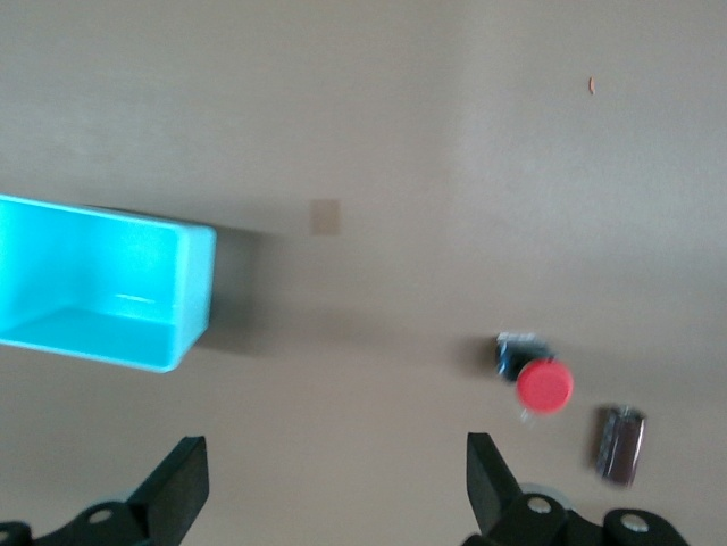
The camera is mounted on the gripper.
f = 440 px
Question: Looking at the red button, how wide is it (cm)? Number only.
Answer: 3.9

